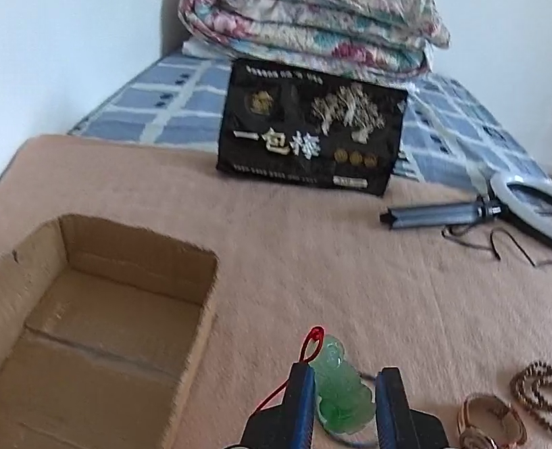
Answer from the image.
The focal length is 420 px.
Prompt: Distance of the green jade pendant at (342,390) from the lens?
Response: 11.9 cm

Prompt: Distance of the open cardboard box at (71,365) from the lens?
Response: 28.4 cm

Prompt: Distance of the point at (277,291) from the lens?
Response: 39.2 cm

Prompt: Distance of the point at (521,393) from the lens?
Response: 30.9 cm

